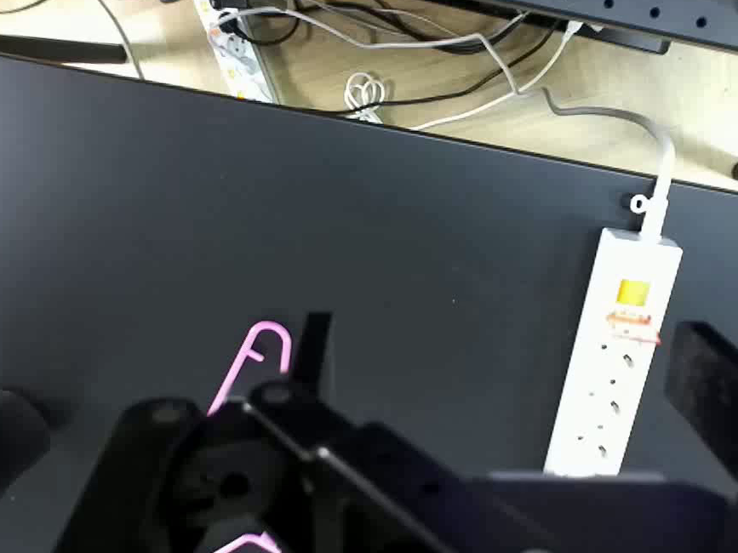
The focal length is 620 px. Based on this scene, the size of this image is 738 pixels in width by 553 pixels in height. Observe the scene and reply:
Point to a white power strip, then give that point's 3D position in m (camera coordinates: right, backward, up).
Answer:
(609, 368), at (0.193, -0.496, -0.074)

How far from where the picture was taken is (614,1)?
402mm

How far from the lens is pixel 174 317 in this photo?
1.851ft

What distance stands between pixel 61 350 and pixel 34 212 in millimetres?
131

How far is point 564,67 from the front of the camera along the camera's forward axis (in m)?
1.272

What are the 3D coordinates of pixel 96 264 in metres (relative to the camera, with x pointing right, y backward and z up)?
(-0.240, -0.558, 0.011)

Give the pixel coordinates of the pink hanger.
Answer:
(231,376)

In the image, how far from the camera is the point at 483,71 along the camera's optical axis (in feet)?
4.188

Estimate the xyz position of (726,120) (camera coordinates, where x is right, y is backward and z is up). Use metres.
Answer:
(0.730, -1.252, 0.319)

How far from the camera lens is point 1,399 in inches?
22.92

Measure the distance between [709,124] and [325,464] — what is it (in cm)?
140.7

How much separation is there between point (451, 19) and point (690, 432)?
0.970 m

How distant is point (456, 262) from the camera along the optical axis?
0.511 metres

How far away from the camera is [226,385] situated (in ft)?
1.895

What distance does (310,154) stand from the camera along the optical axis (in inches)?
19.60

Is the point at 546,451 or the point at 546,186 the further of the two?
the point at 546,451

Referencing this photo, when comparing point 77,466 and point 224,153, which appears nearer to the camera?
point 224,153

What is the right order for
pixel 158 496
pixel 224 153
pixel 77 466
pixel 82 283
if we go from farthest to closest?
pixel 77 466
pixel 82 283
pixel 224 153
pixel 158 496

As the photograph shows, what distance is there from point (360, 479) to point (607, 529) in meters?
0.035
